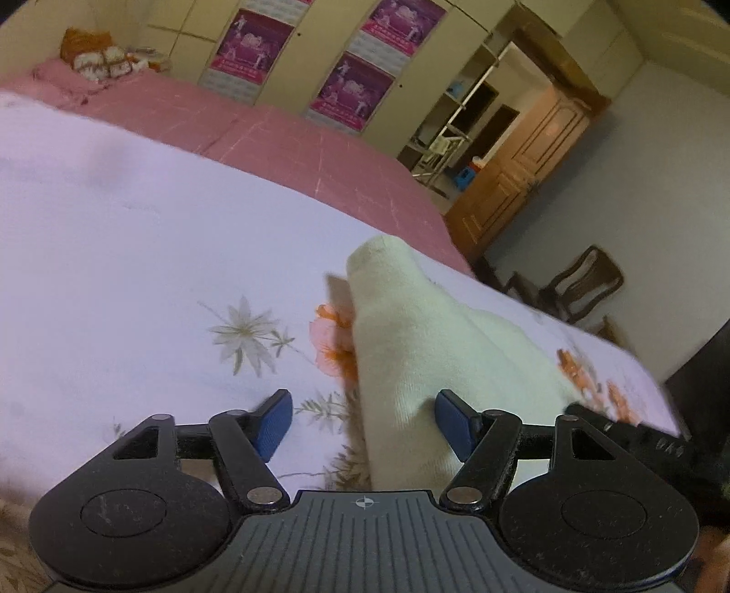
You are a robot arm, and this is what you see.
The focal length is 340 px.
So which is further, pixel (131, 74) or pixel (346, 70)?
pixel (346, 70)

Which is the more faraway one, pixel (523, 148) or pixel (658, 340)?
pixel (523, 148)

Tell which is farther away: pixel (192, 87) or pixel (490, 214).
pixel (490, 214)

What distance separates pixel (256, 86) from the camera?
1.78 metres

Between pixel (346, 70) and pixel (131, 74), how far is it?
1.34 metres

